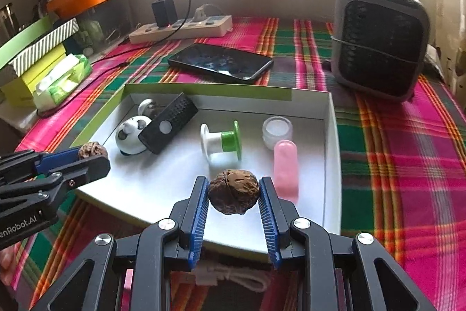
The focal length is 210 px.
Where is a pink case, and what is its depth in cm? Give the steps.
Position in the image: (285, 162)
Edge pixels: (273, 171), (298, 171)
Size in the image = 298 − 273 = 25 px
True size ≈ 1.8 cm
Depth = focal length × true size / size in the image = 210 × 1.8 / 25 = 15.1 cm
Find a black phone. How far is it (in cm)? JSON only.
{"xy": [226, 64], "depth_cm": 29.2}
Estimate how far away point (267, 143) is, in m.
0.185
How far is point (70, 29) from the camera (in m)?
0.378
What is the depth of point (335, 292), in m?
0.043
